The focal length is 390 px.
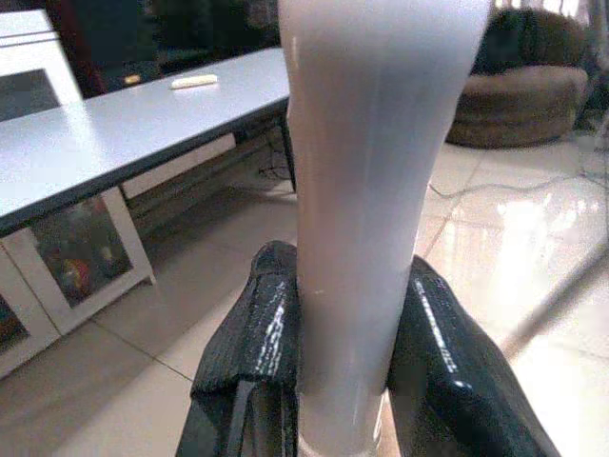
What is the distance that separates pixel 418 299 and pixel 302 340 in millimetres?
24

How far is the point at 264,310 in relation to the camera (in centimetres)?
6.2

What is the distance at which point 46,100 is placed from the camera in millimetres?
1026

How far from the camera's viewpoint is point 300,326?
0.069m

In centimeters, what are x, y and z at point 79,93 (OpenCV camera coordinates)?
(-63.4, -38.7, 108.0)

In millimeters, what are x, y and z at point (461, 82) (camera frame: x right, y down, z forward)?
(27, -26, 67)

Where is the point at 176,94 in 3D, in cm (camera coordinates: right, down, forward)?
(-31.4, -33.2, 93.8)

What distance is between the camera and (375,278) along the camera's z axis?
6.3 cm

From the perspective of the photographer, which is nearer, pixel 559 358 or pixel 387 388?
pixel 387 388

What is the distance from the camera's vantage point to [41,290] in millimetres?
1100

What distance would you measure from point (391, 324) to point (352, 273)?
0.017m

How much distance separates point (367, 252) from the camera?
6.0 cm

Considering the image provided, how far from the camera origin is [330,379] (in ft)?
0.253

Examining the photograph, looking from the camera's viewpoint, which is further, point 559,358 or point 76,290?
point 76,290

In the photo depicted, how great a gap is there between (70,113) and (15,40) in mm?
290

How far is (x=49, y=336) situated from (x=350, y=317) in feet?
4.375

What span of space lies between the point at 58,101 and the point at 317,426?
1.231 m

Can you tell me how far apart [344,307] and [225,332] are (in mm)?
20

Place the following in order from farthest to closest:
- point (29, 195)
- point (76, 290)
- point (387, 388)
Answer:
point (76, 290) → point (29, 195) → point (387, 388)

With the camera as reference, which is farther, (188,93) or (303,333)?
(188,93)

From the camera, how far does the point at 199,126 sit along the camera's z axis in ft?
2.148

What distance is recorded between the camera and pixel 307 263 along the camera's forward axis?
0.067m

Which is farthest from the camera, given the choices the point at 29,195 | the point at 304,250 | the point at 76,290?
the point at 76,290
